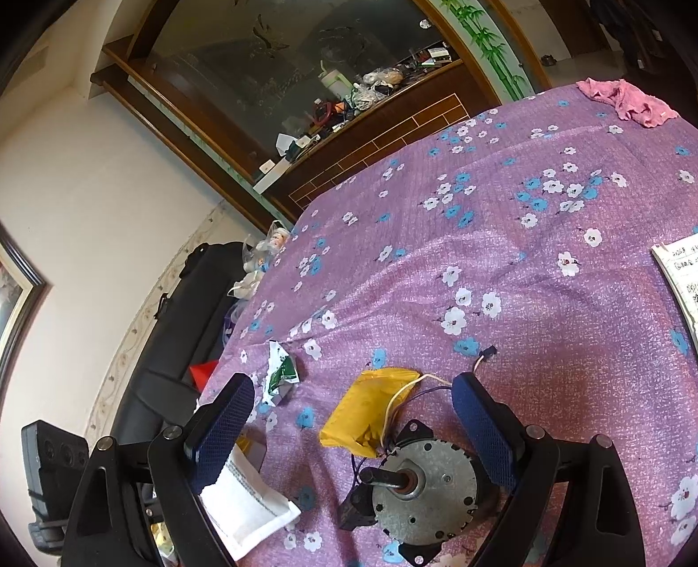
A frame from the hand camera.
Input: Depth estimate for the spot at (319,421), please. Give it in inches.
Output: Roughly 9 inches
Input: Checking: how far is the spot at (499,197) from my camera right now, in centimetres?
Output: Roughly 27 centimetres
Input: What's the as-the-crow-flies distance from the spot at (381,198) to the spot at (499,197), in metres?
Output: Roughly 0.23 metres
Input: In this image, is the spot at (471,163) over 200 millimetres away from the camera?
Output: Yep
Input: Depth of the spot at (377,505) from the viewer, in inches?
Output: Roughly 4 inches
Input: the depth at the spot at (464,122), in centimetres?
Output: Roughly 43 centimetres
